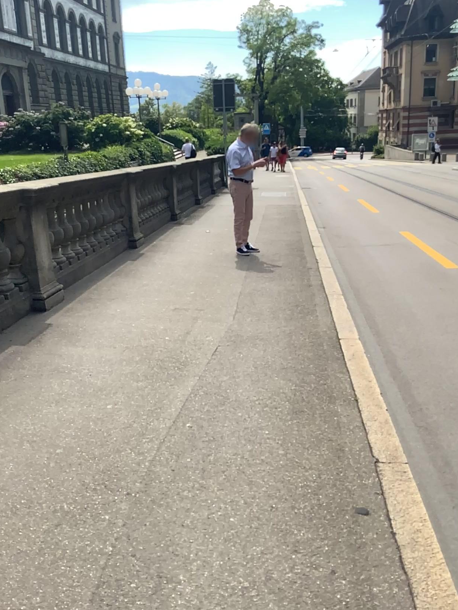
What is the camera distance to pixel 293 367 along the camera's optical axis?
3855 mm

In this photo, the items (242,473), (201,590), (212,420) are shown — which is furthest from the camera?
(212,420)

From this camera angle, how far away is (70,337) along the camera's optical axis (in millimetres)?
4320

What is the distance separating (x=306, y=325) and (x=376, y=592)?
2.93 meters

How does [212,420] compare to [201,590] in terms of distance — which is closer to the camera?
[201,590]

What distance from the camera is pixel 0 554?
6.87ft

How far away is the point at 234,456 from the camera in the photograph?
276 centimetres

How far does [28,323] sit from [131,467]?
2.32 meters

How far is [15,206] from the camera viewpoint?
4803mm

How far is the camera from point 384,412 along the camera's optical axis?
3.34 meters

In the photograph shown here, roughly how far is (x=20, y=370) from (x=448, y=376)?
8.97 ft

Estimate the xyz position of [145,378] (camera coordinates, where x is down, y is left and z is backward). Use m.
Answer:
(0.45, 0.51, -3.63)

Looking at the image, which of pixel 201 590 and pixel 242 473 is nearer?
pixel 201 590

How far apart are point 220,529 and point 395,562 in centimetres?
63

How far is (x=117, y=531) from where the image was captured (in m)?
2.22

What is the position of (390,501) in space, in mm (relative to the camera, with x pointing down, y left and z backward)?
(797, -655, -2430)

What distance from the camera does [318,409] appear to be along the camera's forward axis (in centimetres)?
324

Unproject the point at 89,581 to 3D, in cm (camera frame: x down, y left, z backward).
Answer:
(91, 46, -197)

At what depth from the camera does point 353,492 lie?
2.48 m

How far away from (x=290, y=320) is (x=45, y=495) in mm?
2830

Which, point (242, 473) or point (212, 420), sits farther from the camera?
point (212, 420)

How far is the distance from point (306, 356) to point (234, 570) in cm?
218

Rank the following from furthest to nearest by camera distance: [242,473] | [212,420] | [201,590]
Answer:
[212,420] > [242,473] > [201,590]
